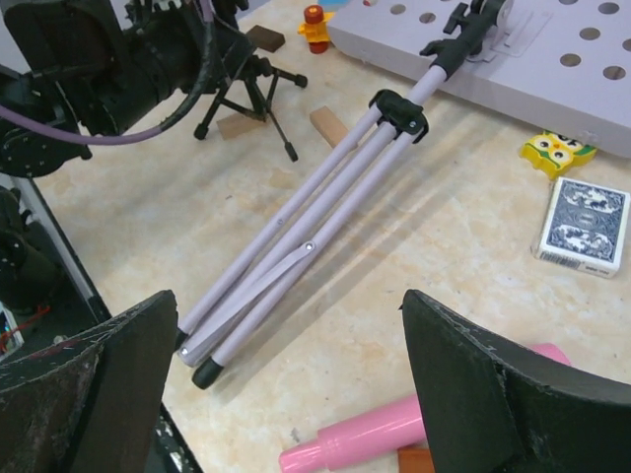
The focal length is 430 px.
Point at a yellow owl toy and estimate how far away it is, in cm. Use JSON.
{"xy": [554, 153], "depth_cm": 44.3}
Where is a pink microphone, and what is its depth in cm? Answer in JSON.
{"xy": [385, 429], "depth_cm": 32.5}
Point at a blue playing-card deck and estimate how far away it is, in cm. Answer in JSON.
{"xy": [581, 241], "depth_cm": 38.8}
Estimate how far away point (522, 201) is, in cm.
44.0
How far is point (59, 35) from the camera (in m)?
0.292
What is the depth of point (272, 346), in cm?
40.6
